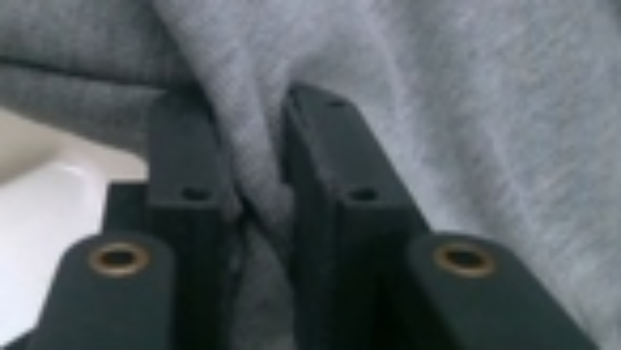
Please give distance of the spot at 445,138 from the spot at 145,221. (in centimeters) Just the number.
7.7
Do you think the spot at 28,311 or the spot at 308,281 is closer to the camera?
spot at 308,281
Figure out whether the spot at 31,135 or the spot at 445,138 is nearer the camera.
spot at 445,138
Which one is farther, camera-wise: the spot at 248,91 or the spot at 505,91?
spot at 505,91
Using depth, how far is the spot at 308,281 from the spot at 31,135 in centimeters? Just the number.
25.8
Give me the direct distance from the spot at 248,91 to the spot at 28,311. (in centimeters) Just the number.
23.1
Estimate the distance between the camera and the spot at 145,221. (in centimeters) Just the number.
7.8
